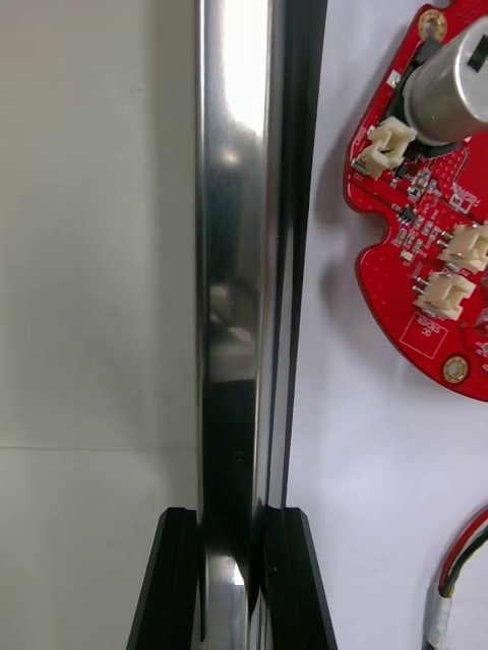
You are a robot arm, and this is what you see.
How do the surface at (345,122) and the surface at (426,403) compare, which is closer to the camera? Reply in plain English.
The surface at (345,122) is nearer the lens.
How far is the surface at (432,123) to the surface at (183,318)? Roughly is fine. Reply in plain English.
Straight line: 3 in.
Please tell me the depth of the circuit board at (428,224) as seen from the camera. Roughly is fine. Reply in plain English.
Around 3 in.
